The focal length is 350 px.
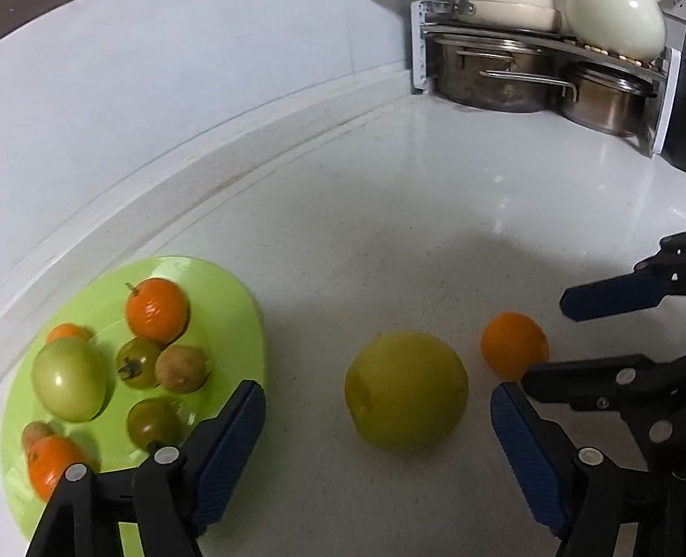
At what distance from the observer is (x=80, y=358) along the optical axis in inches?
5.99

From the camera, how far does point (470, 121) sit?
1.376 feet

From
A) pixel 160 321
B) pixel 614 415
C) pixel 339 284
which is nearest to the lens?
pixel 614 415

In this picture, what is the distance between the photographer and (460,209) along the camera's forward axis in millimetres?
266

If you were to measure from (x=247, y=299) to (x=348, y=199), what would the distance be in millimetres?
141

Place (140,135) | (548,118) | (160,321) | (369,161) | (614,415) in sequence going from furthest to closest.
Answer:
(548,118), (369,161), (140,135), (160,321), (614,415)

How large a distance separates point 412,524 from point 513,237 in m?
0.202

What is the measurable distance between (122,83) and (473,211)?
1.068ft

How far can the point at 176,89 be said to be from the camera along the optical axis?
0.274 meters

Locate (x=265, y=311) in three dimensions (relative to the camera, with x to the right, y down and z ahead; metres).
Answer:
(-0.048, 0.020, 0.213)

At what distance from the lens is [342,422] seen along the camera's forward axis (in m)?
0.154

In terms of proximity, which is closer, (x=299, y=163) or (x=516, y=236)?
(x=516, y=236)

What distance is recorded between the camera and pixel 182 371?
0.514 feet

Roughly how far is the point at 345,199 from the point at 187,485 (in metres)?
0.261

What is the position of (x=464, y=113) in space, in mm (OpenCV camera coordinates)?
(168, -239, 443)

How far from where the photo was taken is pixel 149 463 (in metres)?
0.067

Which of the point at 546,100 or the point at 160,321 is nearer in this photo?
the point at 160,321

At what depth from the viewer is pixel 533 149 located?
344 millimetres

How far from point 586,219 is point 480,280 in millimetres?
132

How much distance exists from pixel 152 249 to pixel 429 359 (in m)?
0.270

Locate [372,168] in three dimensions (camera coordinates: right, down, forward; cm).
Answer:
(2.8, -10.9, 33.4)

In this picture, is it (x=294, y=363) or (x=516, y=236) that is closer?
(x=294, y=363)

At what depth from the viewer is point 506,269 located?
0.211 meters
